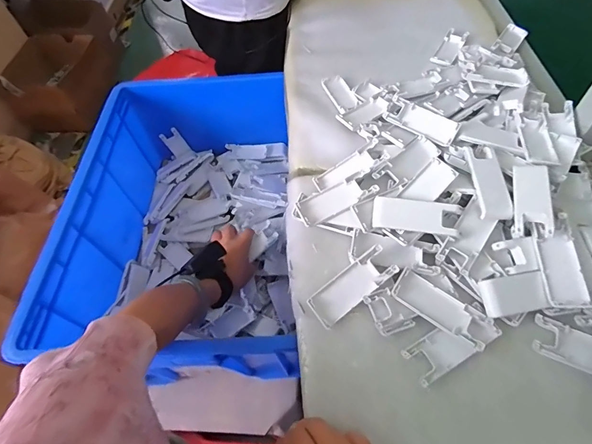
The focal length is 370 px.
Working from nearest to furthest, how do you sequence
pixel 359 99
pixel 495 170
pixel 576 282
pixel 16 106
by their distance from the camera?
pixel 576 282 < pixel 495 170 < pixel 359 99 < pixel 16 106

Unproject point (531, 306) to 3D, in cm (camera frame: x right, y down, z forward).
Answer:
(25.5, 8.9, 39.9)

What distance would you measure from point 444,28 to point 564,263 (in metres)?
0.496

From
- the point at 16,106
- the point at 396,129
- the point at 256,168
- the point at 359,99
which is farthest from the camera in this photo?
the point at 16,106

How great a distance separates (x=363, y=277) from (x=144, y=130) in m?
0.603

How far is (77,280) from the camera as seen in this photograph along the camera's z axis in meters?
0.601

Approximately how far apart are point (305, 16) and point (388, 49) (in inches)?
7.36

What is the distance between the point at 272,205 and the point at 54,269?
1.194 feet

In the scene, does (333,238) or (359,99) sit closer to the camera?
(333,238)

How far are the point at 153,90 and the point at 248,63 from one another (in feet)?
0.667

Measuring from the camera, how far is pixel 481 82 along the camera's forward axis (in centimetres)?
53.7

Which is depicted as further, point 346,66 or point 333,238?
point 346,66

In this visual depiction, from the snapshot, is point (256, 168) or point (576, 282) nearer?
point (576, 282)

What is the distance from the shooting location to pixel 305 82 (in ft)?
2.018

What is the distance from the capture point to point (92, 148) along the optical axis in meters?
0.646

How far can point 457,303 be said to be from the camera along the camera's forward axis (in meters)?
0.413

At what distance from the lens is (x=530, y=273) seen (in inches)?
16.04

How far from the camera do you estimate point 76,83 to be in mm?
1441

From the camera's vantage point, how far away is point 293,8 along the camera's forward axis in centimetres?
72.1

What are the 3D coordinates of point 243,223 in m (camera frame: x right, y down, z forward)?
(-0.102, -0.001, 0.745)

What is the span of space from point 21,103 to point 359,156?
1.527m

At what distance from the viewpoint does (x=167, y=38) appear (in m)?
1.840

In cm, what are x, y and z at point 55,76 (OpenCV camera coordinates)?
(-102.7, -62.9, 157.8)
